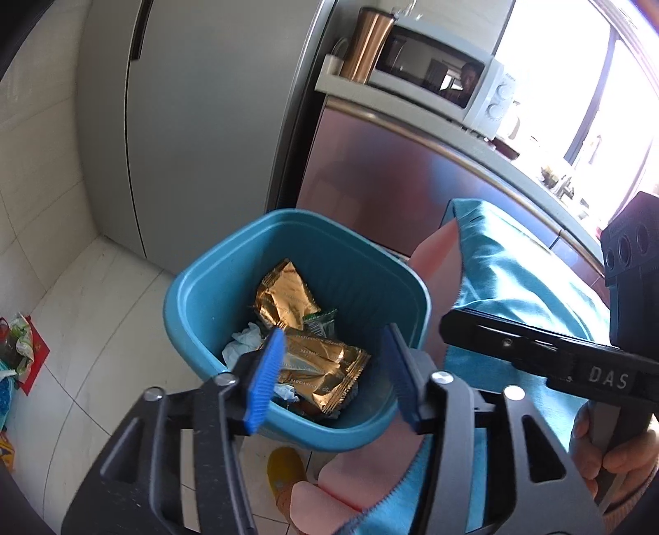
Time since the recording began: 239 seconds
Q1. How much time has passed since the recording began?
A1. 239 seconds

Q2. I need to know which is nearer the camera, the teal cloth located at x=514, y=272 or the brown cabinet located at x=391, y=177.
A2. the teal cloth

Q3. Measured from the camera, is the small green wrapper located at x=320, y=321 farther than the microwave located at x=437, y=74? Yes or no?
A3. no

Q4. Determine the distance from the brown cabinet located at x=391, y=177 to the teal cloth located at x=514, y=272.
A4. roughly 38.7cm

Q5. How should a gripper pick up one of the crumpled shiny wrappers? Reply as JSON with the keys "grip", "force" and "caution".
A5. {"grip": "pinch a raised fold of the wrapper", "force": "light", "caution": "lift slowly so it does not slip or drag other litter along"}

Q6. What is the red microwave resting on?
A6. The microwave is actually light grey or silver, and it rests on the kitchen counter.

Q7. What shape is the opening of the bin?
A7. A rectangle with rounded corners

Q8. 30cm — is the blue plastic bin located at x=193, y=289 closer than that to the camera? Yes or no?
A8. yes

